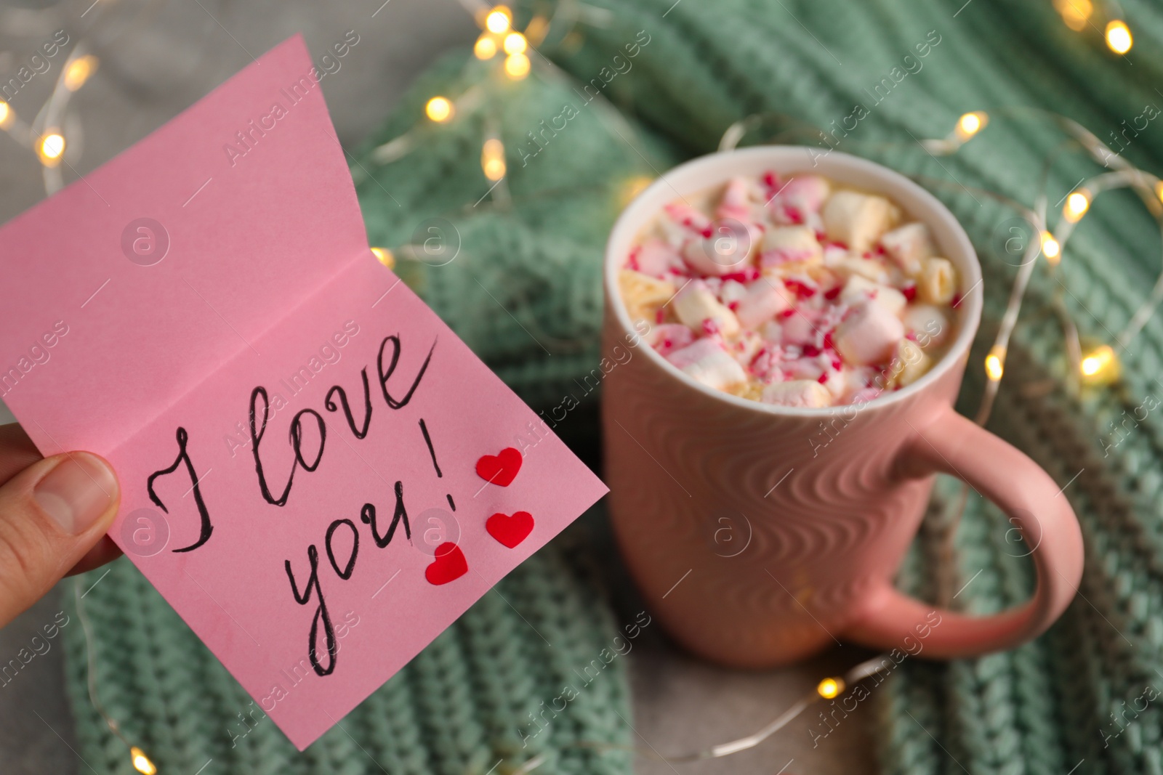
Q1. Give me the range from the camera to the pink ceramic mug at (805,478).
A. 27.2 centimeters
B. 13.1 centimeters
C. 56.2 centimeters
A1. A

